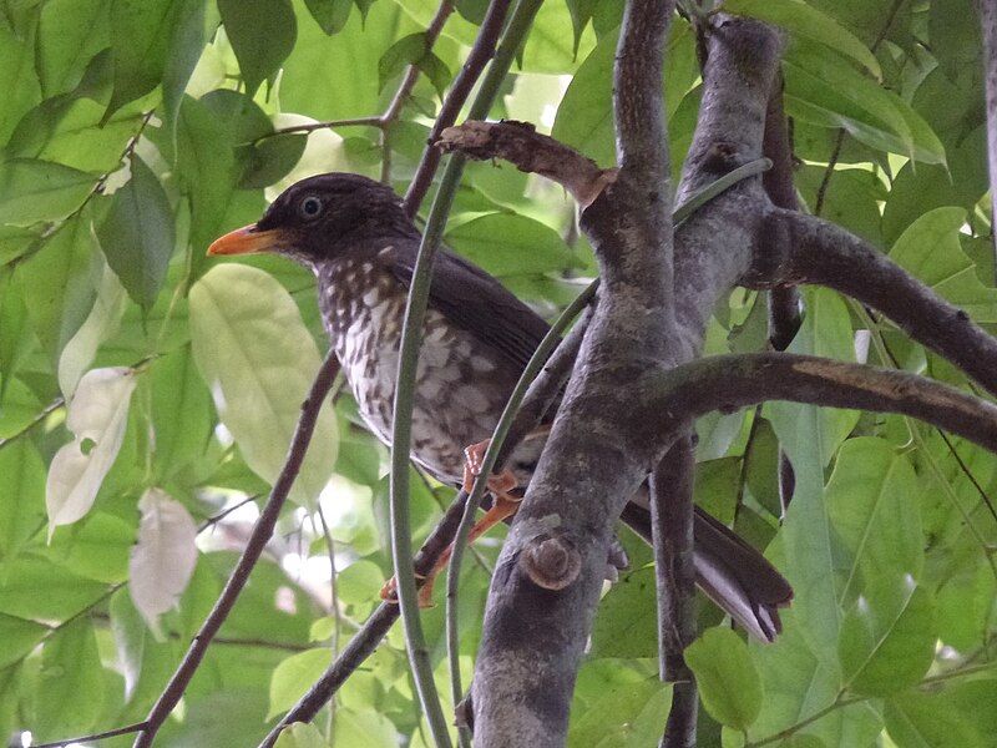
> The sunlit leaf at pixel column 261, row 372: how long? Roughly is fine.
7cm
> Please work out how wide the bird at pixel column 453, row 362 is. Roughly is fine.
7cm
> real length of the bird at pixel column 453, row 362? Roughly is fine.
23cm
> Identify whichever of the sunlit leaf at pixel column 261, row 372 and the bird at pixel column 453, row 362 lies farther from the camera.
the bird
